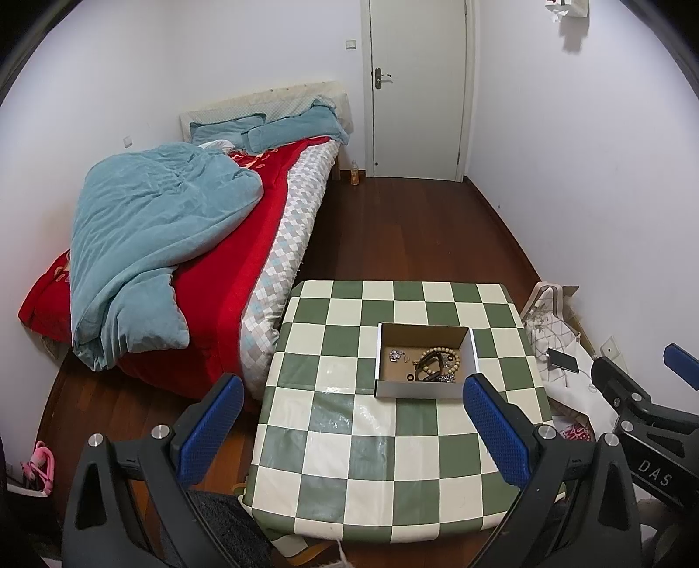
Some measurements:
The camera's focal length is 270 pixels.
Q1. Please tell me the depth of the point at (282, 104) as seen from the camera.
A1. Maybe 173.2 cm.

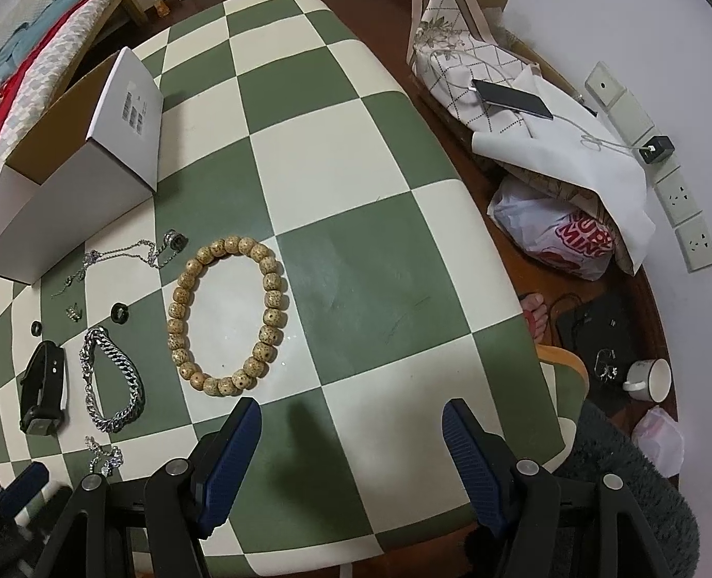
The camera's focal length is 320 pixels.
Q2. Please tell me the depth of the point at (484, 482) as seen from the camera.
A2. Maybe 6.8 cm.

